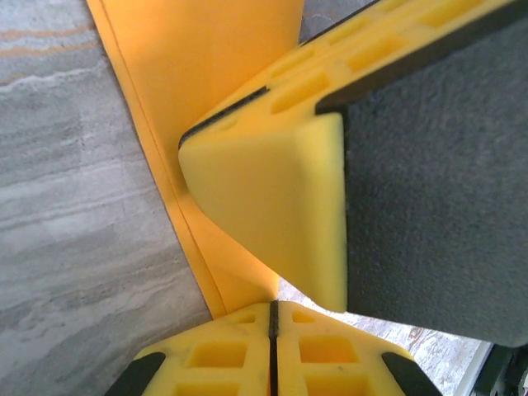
Prompt: Can you confirm the jaws are lined up with the orange-yellow paper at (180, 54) to within 3 cm?
Response: no

